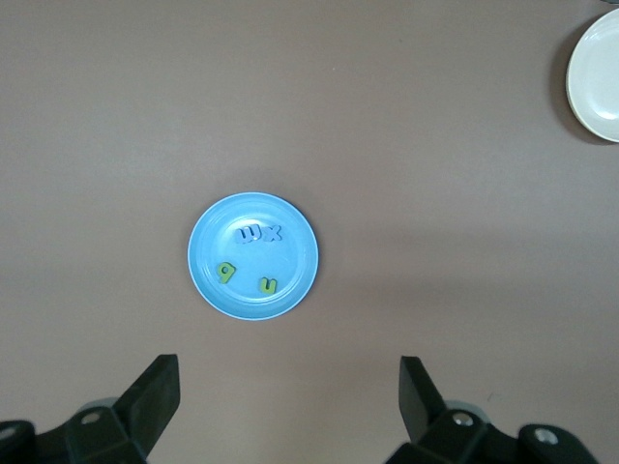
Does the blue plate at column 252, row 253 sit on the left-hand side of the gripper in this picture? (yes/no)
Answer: Yes.
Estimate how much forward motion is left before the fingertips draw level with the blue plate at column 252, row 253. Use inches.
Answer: 17.0 inches.
